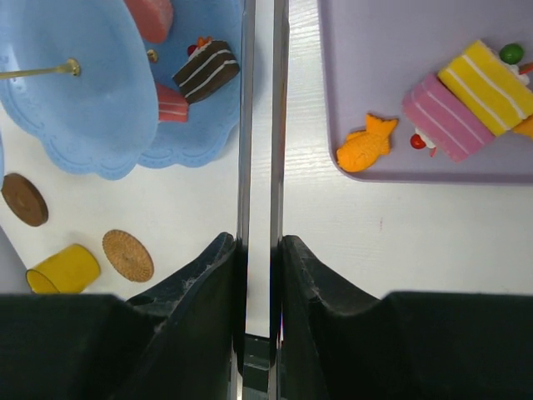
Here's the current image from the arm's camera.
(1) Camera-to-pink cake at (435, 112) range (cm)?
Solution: 24.7
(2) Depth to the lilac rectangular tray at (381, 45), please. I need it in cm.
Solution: 26.8
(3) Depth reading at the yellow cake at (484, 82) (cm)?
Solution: 22.9
